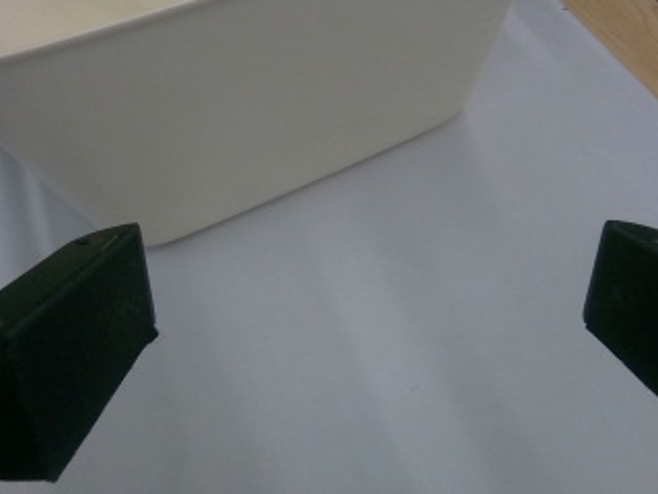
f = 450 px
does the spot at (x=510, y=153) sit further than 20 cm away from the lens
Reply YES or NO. YES.
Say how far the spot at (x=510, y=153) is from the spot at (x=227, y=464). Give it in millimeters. Estimated: 247 mm.
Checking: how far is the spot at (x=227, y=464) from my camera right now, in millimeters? Approximately 215 mm.
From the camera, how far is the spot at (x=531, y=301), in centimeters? That's 24.8 cm.
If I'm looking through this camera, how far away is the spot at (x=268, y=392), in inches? Depth: 9.0 in.
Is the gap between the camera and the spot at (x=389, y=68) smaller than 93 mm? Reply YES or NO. NO.
